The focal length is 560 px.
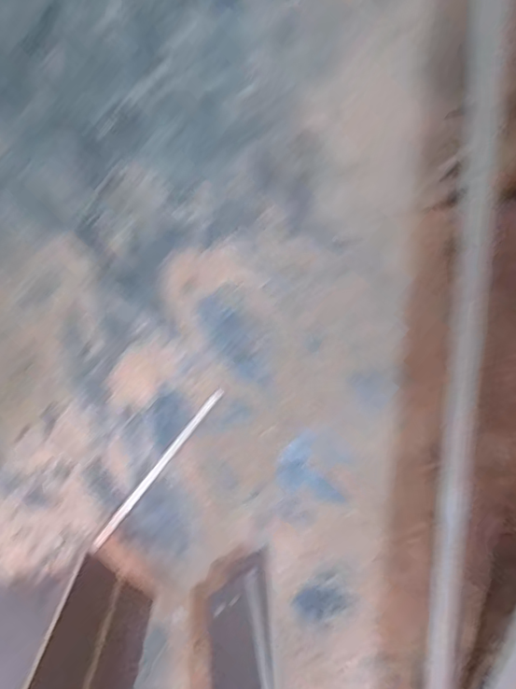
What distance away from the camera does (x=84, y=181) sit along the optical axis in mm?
1151

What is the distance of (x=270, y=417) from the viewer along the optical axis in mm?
1044

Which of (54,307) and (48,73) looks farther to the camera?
(48,73)

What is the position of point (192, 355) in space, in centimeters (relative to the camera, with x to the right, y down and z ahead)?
(-12.6, 2.1, 106.9)

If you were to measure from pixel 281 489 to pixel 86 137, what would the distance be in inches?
32.47

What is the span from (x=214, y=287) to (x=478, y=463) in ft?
1.960

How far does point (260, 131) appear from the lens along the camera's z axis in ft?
3.913

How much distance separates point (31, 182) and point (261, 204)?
1.562 feet

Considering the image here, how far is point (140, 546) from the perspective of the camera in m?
1.001

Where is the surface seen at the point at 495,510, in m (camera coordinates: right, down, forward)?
(0.424, 0.295, 0.989)

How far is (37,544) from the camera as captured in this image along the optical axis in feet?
3.269

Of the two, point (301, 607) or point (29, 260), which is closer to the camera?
point (301, 607)

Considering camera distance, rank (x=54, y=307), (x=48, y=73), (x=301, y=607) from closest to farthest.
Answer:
(x=301, y=607) < (x=54, y=307) < (x=48, y=73)

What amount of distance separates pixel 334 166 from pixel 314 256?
20.7 centimetres

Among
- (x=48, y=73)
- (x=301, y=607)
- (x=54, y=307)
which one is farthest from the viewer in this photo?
(x=48, y=73)

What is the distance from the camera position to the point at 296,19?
1290mm

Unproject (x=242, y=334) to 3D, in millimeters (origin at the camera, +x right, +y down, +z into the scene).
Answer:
(-31, -19, 1078)

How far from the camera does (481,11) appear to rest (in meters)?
1.035

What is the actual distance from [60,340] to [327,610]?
0.704m

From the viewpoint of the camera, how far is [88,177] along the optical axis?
115.4 cm

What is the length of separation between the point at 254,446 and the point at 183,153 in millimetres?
619

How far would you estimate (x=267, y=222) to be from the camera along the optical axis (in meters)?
1.129

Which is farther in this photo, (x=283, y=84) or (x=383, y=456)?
(x=283, y=84)
